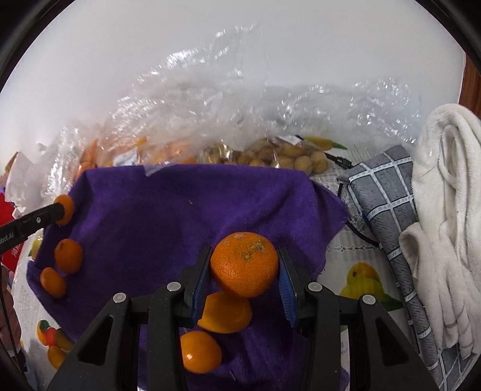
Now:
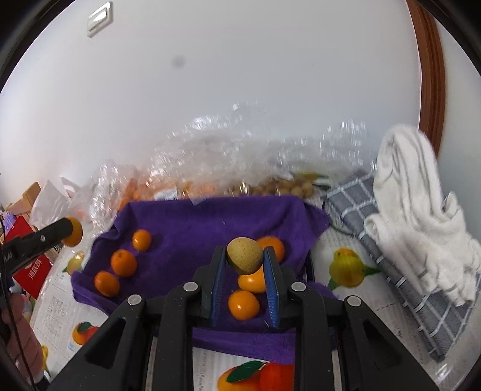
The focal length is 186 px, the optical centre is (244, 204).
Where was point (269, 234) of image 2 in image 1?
[254, 230]
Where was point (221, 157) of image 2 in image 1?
[199, 106]
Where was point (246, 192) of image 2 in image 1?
[227, 156]
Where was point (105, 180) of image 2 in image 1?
[64, 145]
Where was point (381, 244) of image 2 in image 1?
[418, 277]
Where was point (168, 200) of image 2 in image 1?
[126, 166]
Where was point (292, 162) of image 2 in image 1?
[302, 118]
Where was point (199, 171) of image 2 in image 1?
[167, 126]
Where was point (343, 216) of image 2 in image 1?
[372, 215]
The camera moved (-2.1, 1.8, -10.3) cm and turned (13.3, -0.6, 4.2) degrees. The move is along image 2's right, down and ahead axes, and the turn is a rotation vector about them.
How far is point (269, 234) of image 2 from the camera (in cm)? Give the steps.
Match in image 1: (254, 230)
Lens distortion: small
Without the rotation = (254, 230) rotated by (-13.3, 0.6, -4.2) degrees = (260, 275)
Disparity in y = 275 − 234 = 41 px
Pixels from centre = 275 − 204 = 71 px
Depth = (focal length × move down − pixels from centre × move ahead) / disparity = (186 × 1.8 − 71 × (-10.3)) / 41 = (334.8 − (-731.3)) / 41 = 1066.1 / 41 = 26.0 cm
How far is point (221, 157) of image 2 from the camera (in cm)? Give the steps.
Match in image 1: (199, 106)
Lens distortion: too large to triangulate
Depth ≈ 33.3 cm
